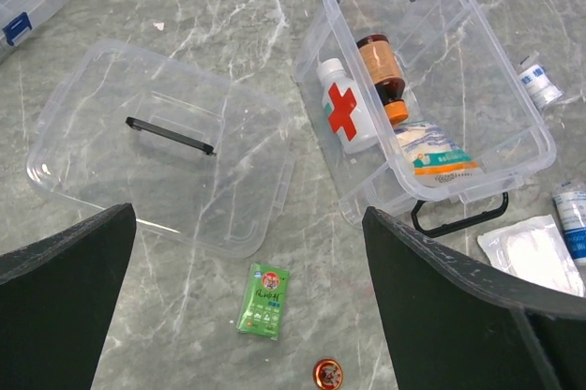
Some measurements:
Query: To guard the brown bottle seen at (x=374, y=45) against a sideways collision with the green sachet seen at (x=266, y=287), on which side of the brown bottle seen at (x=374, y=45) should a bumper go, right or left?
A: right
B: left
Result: B
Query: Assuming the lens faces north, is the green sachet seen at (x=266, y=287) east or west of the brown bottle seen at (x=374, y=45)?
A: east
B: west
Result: B
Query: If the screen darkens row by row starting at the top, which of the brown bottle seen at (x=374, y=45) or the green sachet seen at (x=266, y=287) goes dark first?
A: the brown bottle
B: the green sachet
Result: A
